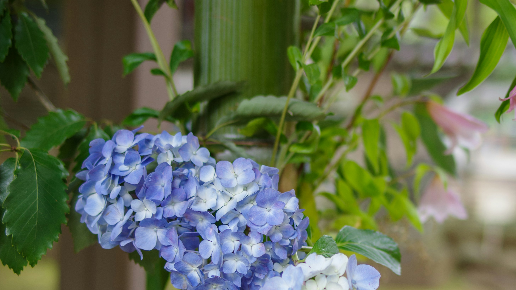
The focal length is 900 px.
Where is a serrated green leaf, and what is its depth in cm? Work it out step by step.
Pixel: (277, 109)
Opposite edges: (236, 109), (326, 112)
Span in the image = √((326 - 236)² + (112 - 109)²) = 90 px
Actual span ≈ 8.6 cm
Distance = focal length · actual span / span in the image = 900 · 8.6 / 90 = 86.0 cm
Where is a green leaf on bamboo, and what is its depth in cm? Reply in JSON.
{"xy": [500, 6], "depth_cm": 83.1}
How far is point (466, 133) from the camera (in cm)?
108.0
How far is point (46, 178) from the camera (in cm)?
82.9
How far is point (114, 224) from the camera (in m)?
0.792
